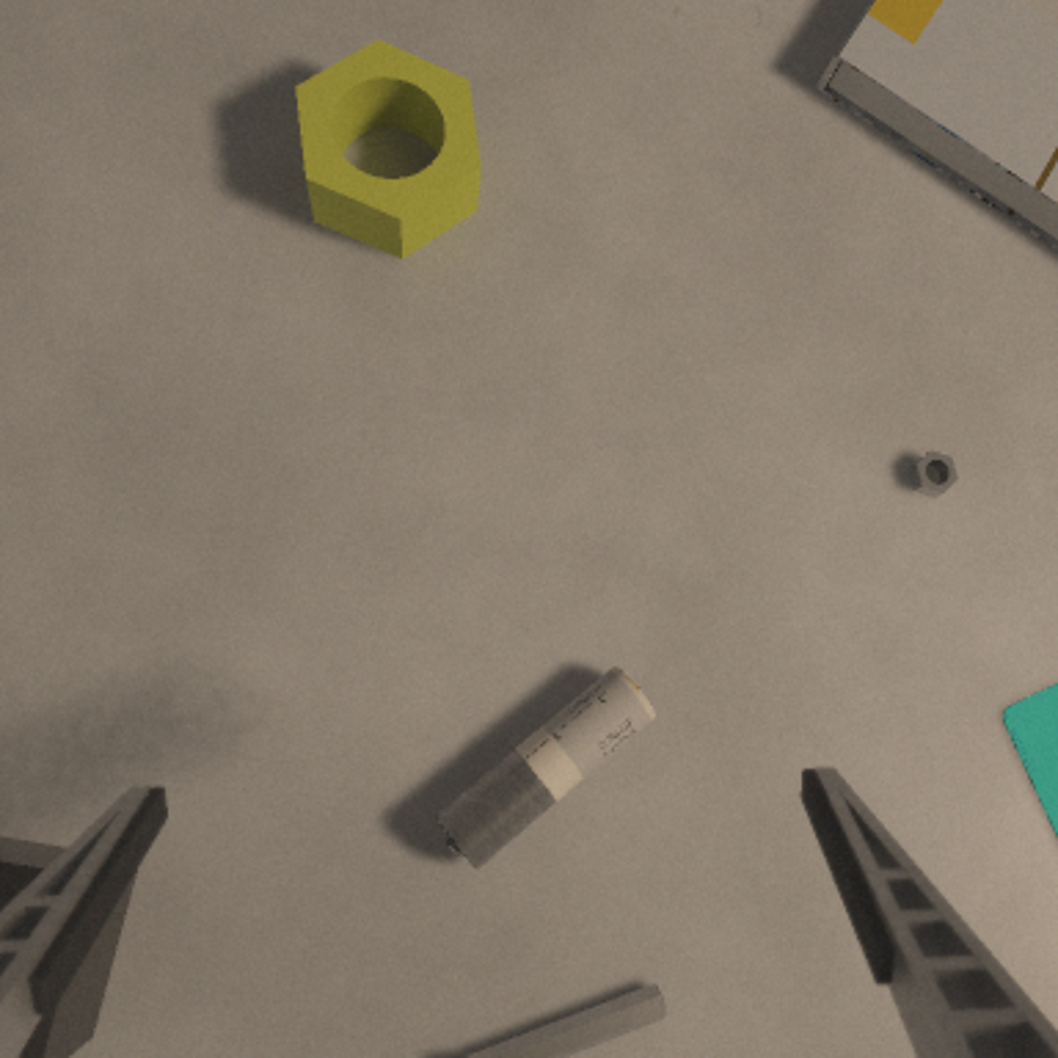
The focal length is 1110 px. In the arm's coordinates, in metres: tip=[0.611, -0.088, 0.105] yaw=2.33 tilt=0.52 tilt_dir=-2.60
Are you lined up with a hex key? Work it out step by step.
Hex key: pixel (585, 1029)
Going straight down, the gripper lands at: (464, 781)
Offset right in the image ≈ 0.024 m
Offset up in the image ≈ -0.050 m
Image right, in the arm's axes = (cos(yaw), sin(yaw)) = (cos(2.33), sin(2.33)) = (-0.688, 0.725)
Image up, in the arm's axes = (-sin(yaw), cos(yaw)) = (-0.725, -0.688)
Move = offset right × image right + offset up × image up = 0.024 × (-0.688, 0.725) + (-0.050) × (-0.725, -0.688) = (0.020, 0.052) m
Goal = tip + move = (0.611, -0.088) + (0.020, 0.052) = (0.631, -0.036) m
Distance to move = √(0.020² + 0.052²) = 0.056 m
Lined up (within 0.02 m)? 0.056 ≥ 0.02, so no
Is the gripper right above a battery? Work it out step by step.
Battery: pixel (544, 767)
Going straight down, the gripper lands at: (464, 781)
Offset right in the image ≈ 0.016 m
Offset up in the image ≈ 0.003 m
Image right, in the arm's axes = (cos(yaw), sin(yaw)) = (cos(2.33), sin(2.33)) = (-0.688, 0.725)
Image up, in the arm's axes = (-sin(yaw), cos(yaw)) = (-0.725, -0.688)
Move = offset right × image right + offset up × image up = 0.016 × (-0.688, 0.725) + 0.003 × (-0.725, -0.688) = (-0.013, 0.010) m
Goal = tip + move = (0.611, -0.088) + (-0.013, 0.010) = (0.598, -0.078) m
Distance to move = √((-0.013)² + 0.010²) = 0.016 m
Lined up (within 0.02 m)? 0.016 < 0.02, so yes
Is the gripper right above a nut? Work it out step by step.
Nut: pixel (940, 467)
Going straight down, the gripper lands at: (464, 781)
Offset right in the image ≈ 0.116 m
Offset up in the image ≈ 0.072 m
Image right, in the arm's axes = (cos(yaw), sin(yaw)) = (cos(2.33), sin(2.33)) = (-0.688, 0.725)
Image up, in the arm's axes = (-sin(yaw), cos(yaw)) = (-0.725, -0.688)
Move = offset right × image right + offset up × image up = 0.116 × (-0.688, 0.725) + 0.072 × (-0.725, -0.688) = (-0.132, 0.035) m
Goal = tip + move = (0.611, -0.088) + (-0.132, 0.035) = (0.479, -0.053) m
Distance to move = √((-0.132)² + 0.035²) = 0.137 m
Lined up (within 0.02 m)? 0.137 ≥ 0.02, so no
